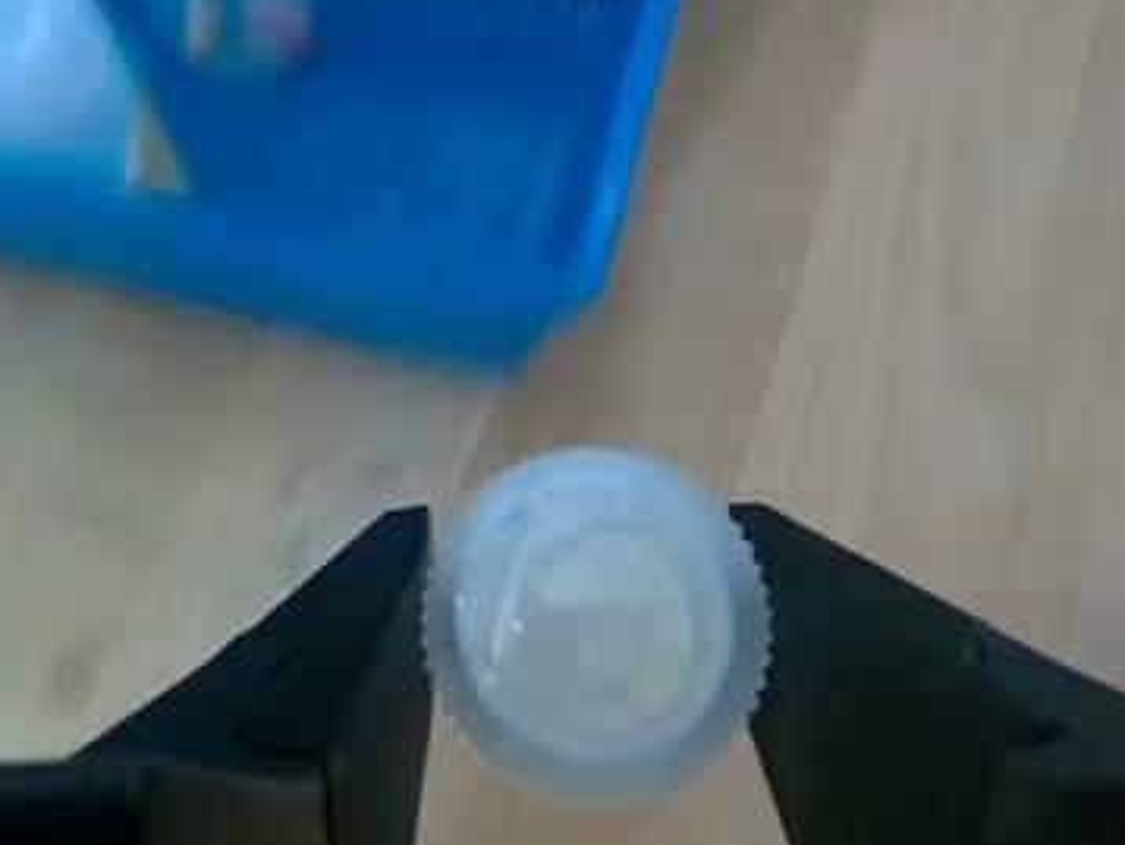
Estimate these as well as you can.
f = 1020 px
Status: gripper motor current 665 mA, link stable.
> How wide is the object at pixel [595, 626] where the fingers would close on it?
2.9 cm.
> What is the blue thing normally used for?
Holding or storing items
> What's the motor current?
The gripper motor current is 665 mA.
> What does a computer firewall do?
Filters network traffic
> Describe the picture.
A black gripper holds a round, translucent white object with a ridged edge above a wooden surface, with part of a blue plastic container at the upper left.
